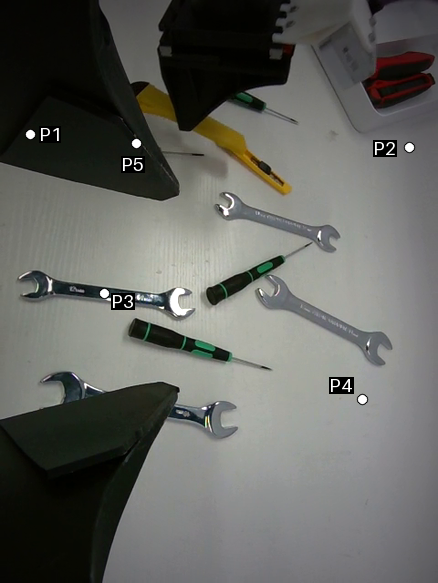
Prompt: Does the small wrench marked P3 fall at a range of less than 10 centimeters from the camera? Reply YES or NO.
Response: NO

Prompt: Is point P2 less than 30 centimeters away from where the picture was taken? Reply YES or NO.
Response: NO

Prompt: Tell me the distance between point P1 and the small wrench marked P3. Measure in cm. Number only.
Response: 22.9

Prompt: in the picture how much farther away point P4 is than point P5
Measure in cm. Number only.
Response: 29.3

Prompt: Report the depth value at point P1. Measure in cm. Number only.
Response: 9.0

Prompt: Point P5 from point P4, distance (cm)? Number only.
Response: 37.9

